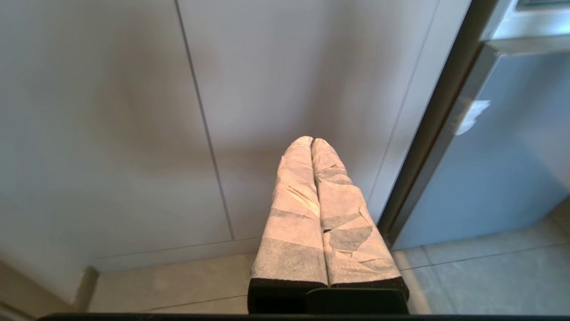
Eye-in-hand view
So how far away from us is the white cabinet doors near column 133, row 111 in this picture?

0.565 meters

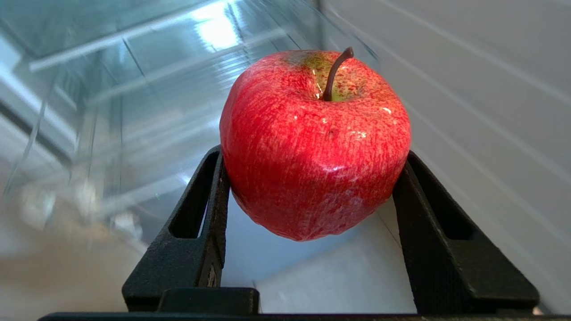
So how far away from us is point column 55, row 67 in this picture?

0.466 meters

